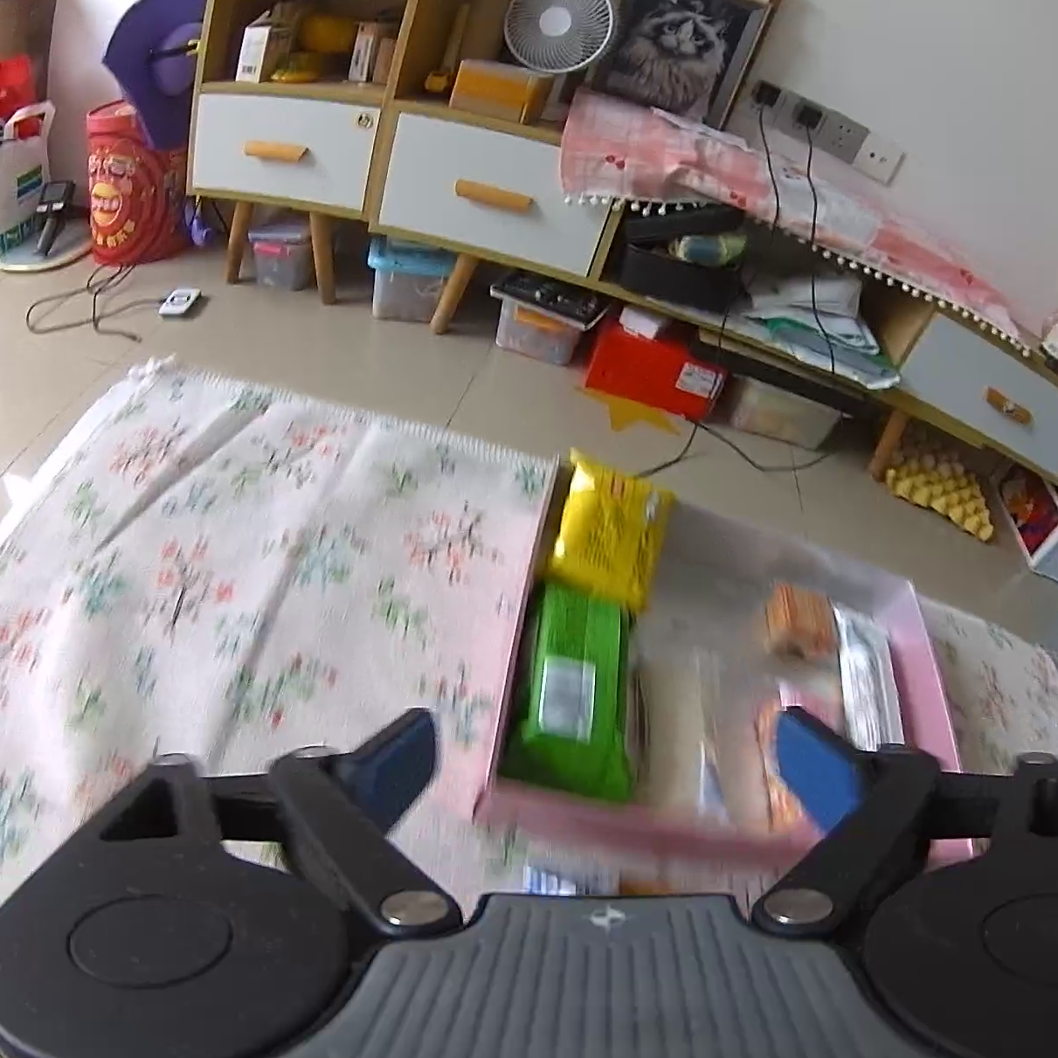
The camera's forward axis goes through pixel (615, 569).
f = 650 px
position of the yellow packet wrt camera, x right, y down, z forward, units inches?
(0.1, -0.7, 12.8)
quick one: x, y, z of the cracker pack from the camera in inches? axes x right, y down, z forward.
(4.5, 1.2, 14.5)
